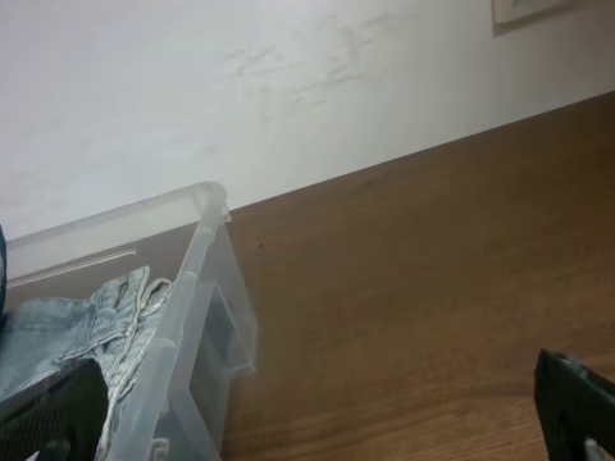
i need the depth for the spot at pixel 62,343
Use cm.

The z-distance from the camera to the spot at pixel 62,343 is 28.8 centimeters.

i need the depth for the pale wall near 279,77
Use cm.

The z-distance from the camera to the pale wall near 279,77 is 56.2 centimeters.

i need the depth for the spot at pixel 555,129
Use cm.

The z-distance from the camera to the spot at pixel 555,129 is 56.8 centimeters.

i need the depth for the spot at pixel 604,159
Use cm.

The z-distance from the camera to the spot at pixel 604,159 is 46.9 centimeters.

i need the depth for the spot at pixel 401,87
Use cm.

The z-distance from the camera to the spot at pixel 401,87 is 58.7 centimeters.

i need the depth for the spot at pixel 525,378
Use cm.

The z-distance from the camera to the spot at pixel 525,378 is 26.8 centimeters.

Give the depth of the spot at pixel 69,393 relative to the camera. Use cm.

The spot at pixel 69,393 sits 7.9 centimeters from the camera.

